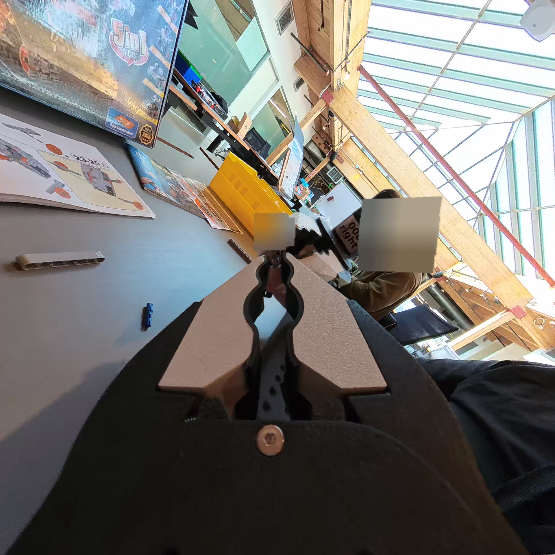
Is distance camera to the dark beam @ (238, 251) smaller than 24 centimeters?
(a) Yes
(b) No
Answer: (b)
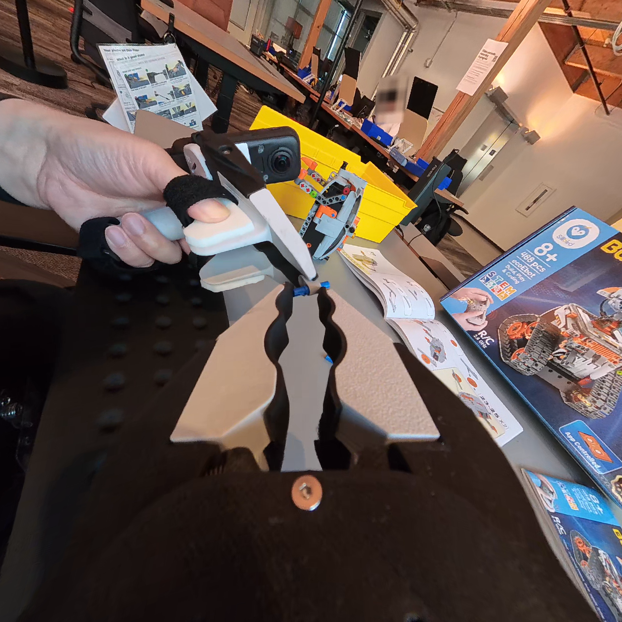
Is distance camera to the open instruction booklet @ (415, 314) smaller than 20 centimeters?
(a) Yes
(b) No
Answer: (b)
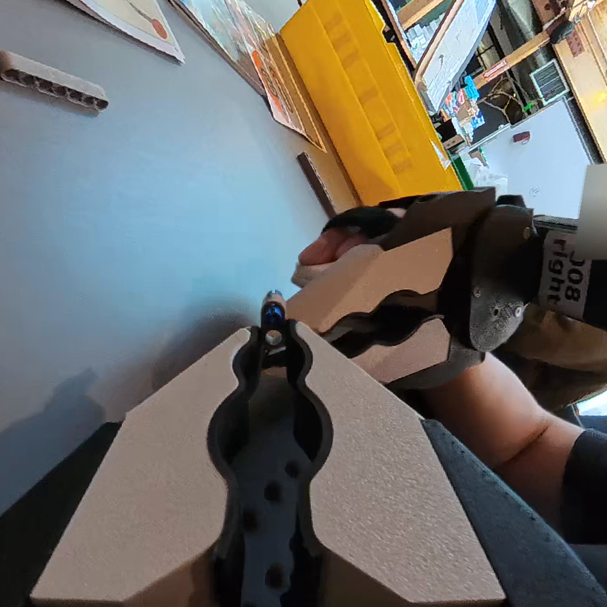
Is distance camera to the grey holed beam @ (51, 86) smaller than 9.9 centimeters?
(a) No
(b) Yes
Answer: (a)
